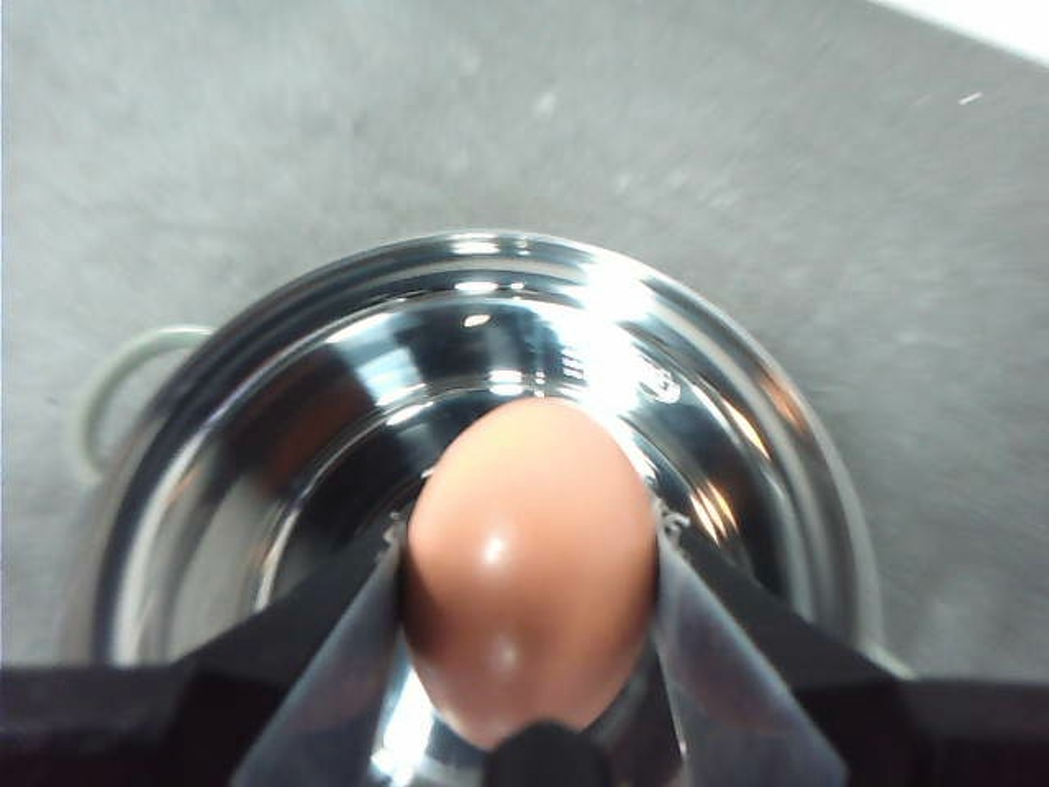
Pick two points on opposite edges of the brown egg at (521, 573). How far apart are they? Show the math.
Physical size: about 3.9 cm
Edges: (405, 573), (654, 573)
Size in pixels = 654 - 405 = 249 px
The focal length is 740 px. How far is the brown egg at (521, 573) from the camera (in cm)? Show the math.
Depth = focal length * physical size / size in pixels = 740 * 3.9 / 249 = 11.6 cm
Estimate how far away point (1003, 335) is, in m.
0.373
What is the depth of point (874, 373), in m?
0.370
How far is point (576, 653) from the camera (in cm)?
10.7
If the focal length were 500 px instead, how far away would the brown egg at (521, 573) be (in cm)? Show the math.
Depth = focal length * physical size / size in pixels = 500 * 3.9 / 249 = 7.8 cm
